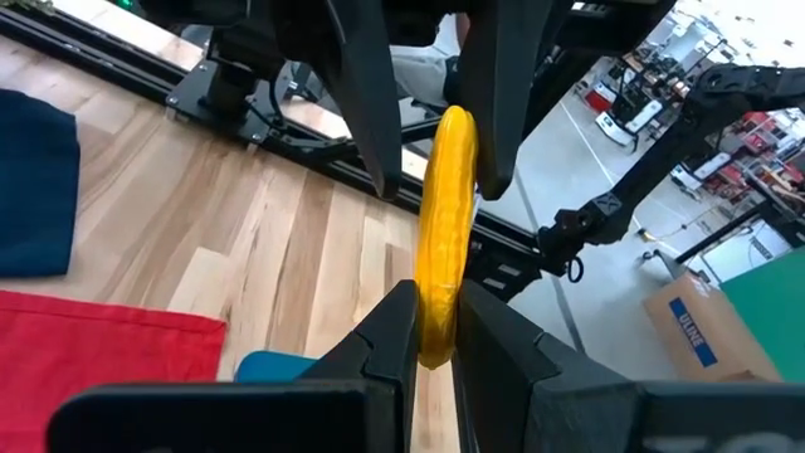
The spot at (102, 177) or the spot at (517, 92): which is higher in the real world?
The spot at (517, 92) is higher.

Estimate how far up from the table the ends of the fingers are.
The tips are 29.9 centimetres up.

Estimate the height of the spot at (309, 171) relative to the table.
It's 0.0 centimetres up.

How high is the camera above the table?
It's 37.1 centimetres up.

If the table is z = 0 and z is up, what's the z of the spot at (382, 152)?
It's 32.3 centimetres up.

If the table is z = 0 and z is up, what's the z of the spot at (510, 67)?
It's 34.9 centimetres up.

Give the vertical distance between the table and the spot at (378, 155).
Its height is 32.3 centimetres.

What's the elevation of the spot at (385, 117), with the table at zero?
Its height is 32.8 centimetres.

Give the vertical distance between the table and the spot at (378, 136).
Its height is 32.5 centimetres.

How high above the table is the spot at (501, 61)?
It's 34.9 centimetres up.

